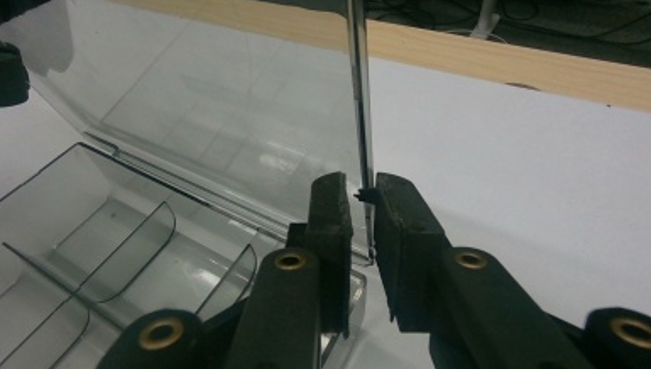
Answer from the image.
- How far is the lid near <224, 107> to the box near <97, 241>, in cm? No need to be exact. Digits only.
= 16
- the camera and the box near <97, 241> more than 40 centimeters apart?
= no
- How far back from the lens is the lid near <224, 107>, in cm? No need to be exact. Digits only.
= 11
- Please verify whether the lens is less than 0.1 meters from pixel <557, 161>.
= no
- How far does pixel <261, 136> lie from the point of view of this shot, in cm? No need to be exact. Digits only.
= 12
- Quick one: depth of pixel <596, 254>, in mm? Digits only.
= 184
